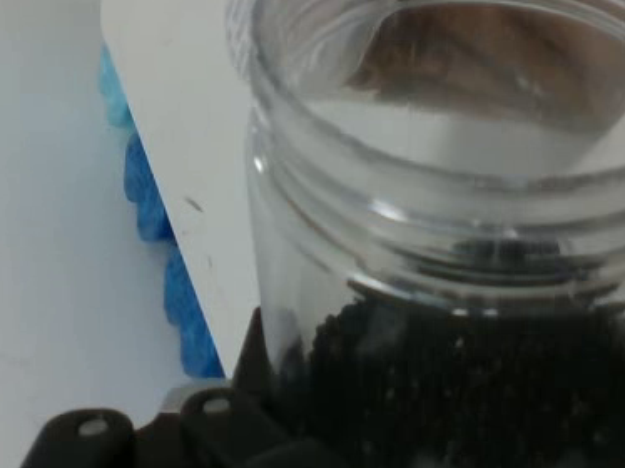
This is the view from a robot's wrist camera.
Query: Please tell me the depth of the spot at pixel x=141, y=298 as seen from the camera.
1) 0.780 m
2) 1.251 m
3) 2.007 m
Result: 1
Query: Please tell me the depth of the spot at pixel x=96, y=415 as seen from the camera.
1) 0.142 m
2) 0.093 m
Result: 1
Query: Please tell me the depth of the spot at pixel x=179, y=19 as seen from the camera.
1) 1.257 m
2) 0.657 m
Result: 2
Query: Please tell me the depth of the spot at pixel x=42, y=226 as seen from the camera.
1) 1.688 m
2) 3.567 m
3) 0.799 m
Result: 3
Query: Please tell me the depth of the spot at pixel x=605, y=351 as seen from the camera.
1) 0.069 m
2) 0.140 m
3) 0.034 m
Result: 2
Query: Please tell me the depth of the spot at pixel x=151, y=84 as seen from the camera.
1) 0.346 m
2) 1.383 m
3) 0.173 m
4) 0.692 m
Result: 4
